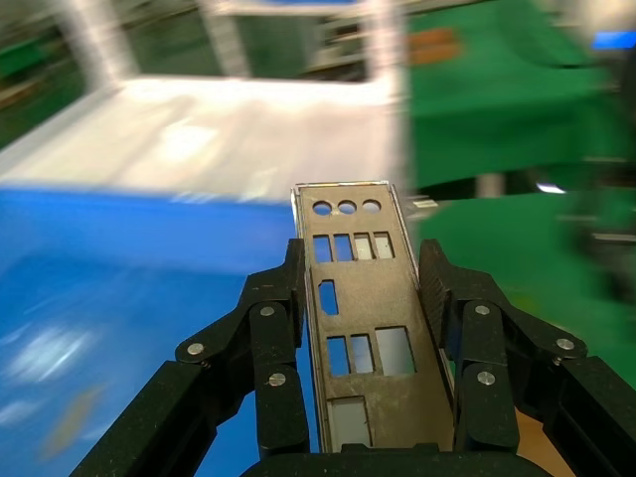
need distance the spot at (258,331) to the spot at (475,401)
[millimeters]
approx. 54 millimeters
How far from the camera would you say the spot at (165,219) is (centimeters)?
approx. 35.8 centimeters
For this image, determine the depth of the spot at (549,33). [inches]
approx. 54.1 inches
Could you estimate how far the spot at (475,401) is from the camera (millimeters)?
approx. 87 millimeters
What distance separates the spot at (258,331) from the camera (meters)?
approx. 0.112 meters
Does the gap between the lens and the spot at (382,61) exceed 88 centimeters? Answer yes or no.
no
